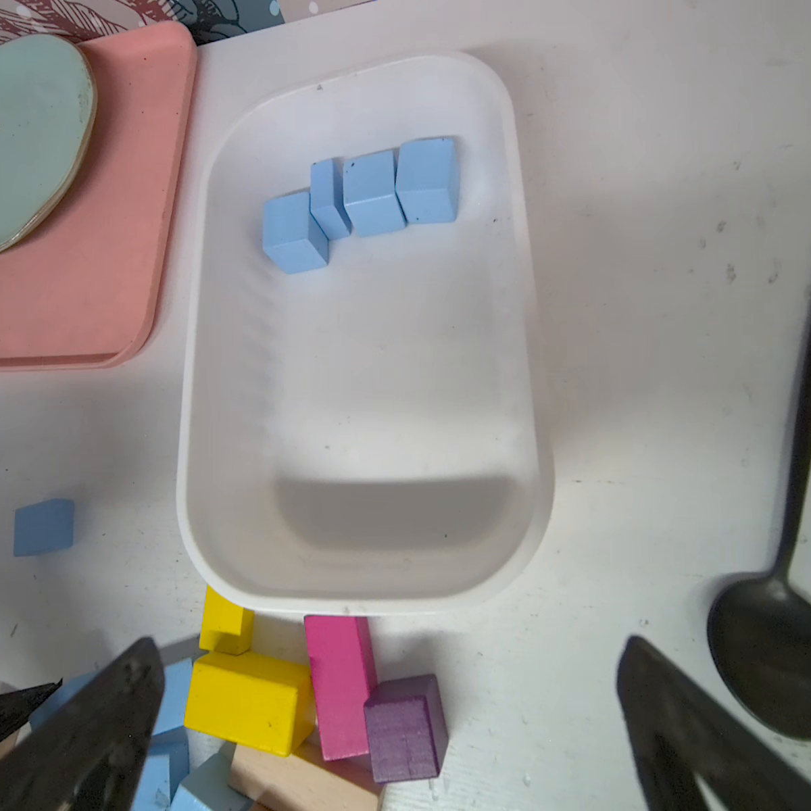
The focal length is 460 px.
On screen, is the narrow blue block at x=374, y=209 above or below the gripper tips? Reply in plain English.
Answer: In the frame, the narrow blue block at x=374, y=209 is above the gripper tips.
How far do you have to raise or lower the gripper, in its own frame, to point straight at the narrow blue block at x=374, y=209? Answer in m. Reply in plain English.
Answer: The gripper's vertical error to the narrow blue block at x=374, y=209, expressed in its own frame, is 0.062m up.
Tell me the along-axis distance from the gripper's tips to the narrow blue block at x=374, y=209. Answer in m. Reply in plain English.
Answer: Measured along the approach axis, the fingertips are short of the narrow blue block at x=374, y=209 by 0.215m.
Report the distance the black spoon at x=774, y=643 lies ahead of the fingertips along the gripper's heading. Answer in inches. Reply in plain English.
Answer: Projected onto the approach axis, the distance from the fingertips to the black spoon at x=774, y=643 comes to 2.4in.
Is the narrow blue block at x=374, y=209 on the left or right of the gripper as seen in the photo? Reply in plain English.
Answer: To reach the narrow blue block at x=374, y=209, the hand has to go left.
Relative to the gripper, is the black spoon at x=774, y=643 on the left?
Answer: no
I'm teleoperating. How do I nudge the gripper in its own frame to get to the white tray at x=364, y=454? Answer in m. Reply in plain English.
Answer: In the end effector's own frame, reaching the white tray at x=364, y=454 takes a move of 0.016m left, 0.051m down and 0.153m forward.
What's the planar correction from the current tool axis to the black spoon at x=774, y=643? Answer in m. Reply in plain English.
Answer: The in-plane displacement from the gripper axis to the black spoon at x=774, y=643 amounts to 0.152m right and 0.074m down.
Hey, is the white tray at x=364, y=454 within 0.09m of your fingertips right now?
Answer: no
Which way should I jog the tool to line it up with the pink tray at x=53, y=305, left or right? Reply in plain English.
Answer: To center on the pink tray at x=53, y=305, the arm must translate left.
